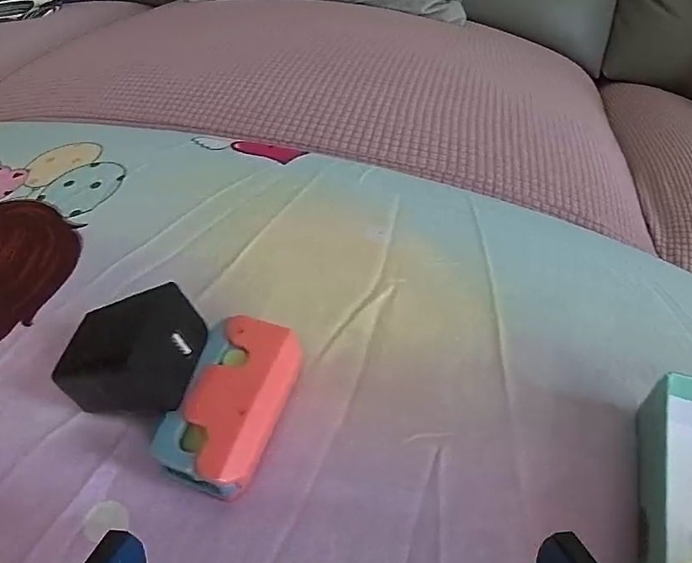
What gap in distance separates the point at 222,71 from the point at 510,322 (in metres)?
0.371

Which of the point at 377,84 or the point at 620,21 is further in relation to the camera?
the point at 620,21

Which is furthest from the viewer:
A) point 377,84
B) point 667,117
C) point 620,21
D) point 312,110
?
point 620,21

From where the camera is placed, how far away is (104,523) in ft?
0.516

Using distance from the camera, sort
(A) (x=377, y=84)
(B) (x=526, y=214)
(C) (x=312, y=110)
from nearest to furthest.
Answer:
(B) (x=526, y=214) < (C) (x=312, y=110) < (A) (x=377, y=84)

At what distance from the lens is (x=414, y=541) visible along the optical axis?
16.2cm

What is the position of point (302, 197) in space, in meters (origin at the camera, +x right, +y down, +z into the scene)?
(-0.025, -0.049, 0.297)

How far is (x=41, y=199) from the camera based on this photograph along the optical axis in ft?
0.950

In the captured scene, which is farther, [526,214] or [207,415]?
[526,214]

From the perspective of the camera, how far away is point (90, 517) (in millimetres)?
158

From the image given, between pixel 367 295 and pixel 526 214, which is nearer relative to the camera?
pixel 367 295

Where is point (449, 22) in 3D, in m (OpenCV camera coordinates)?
(0.142, -0.372, 0.656)

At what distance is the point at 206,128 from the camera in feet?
1.287

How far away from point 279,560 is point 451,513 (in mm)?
64

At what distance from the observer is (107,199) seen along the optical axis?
0.951 feet

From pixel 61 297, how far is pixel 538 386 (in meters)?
0.230

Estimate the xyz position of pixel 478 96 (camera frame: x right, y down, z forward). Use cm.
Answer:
(12.2, -17.9, 45.6)

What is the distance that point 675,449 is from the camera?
0.189 m

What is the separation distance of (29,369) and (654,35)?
0.923 m

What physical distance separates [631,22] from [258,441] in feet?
2.913

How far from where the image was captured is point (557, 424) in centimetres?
20.0

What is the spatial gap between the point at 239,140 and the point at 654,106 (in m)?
0.597

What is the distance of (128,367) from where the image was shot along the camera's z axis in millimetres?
159
